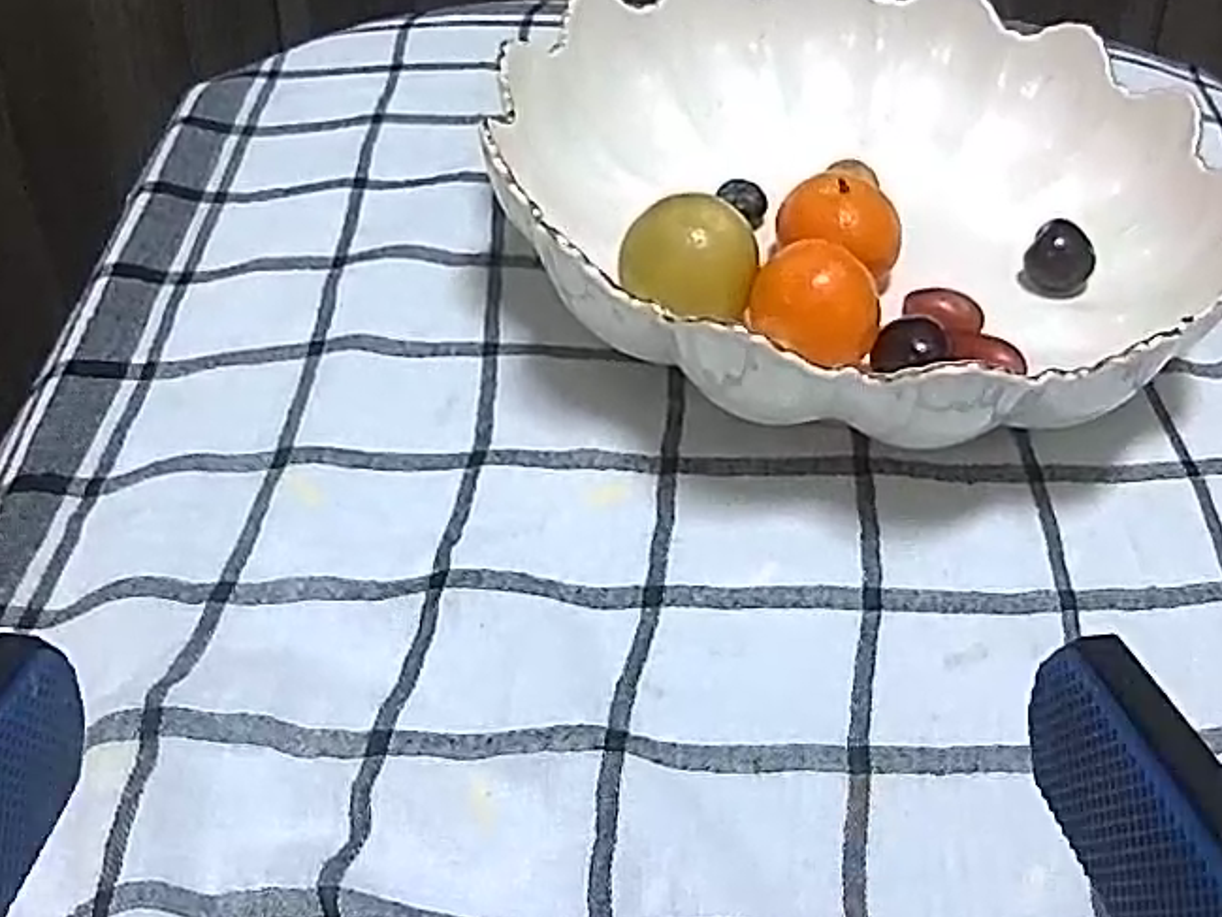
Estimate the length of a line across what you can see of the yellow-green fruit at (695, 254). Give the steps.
Physical size ≈ 4.3 cm
Opposite edges: (626, 235), (755, 271)
Apparent size = sqrt((755 - 626)^2 + (271 - 235)^2) = 134 px
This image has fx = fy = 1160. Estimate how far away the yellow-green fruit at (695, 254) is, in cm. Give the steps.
Distance = focal length * physical size / apparent size = 1160 * 4.3 / 134 = 37.2 cm
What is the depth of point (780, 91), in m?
0.501
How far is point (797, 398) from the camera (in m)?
0.315
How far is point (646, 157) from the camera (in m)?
0.473
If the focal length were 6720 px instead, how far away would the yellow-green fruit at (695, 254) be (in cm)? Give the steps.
Distance = focal length * physical size / apparent size = 6720 * 4.3 / 134 = 215.6 cm
